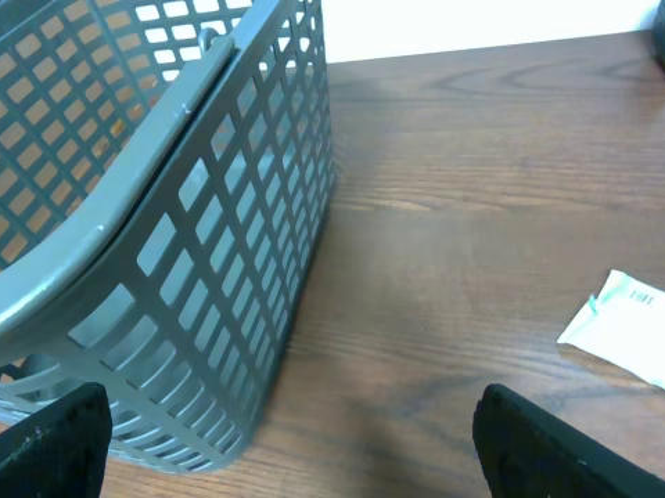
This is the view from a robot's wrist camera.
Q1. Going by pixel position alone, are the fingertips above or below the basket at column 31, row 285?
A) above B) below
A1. B) below

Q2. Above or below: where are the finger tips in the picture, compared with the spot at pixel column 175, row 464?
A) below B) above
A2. B) above

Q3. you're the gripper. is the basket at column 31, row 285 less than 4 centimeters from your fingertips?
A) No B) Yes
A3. A) No

